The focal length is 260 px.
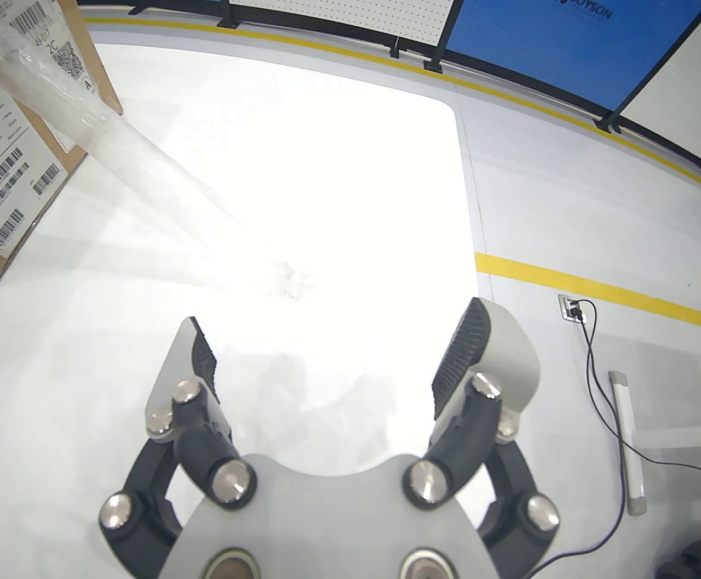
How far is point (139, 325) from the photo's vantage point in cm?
20.0

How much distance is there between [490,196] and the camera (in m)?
1.297

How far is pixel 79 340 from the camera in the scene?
0.624ft

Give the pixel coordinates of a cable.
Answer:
(581,319)

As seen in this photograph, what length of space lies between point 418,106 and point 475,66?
7.113 feet

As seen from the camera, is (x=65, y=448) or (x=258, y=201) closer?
(x=65, y=448)

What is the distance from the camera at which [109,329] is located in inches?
7.72

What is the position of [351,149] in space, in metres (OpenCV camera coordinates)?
(0.011, -0.172, 0.309)

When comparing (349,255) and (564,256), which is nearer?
(349,255)

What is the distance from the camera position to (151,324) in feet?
0.662

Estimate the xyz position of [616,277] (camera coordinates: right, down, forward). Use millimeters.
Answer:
(1339, -88, 1199)

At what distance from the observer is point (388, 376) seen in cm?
20.9

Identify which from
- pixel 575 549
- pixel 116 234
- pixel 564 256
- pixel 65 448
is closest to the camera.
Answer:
pixel 65 448

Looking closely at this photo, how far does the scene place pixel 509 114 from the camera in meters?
1.697

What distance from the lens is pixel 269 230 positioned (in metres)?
0.250

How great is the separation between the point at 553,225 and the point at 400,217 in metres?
1.458

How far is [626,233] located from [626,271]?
1.046 feet

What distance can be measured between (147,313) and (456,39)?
2.460 meters
